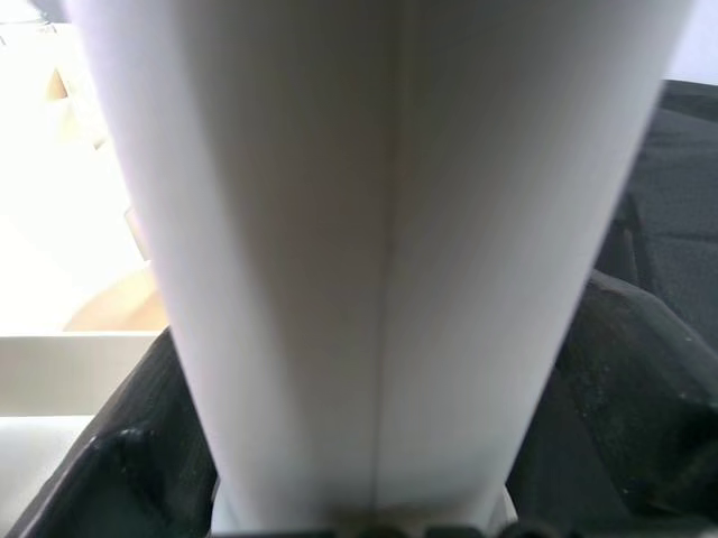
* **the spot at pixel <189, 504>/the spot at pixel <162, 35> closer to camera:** The spot at pixel <162, 35>.
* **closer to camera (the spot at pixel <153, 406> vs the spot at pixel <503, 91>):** The spot at pixel <503, 91>.
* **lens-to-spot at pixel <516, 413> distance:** 58 mm.
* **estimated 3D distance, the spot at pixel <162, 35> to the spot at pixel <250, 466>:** 53 mm.
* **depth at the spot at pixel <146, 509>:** 59 mm.
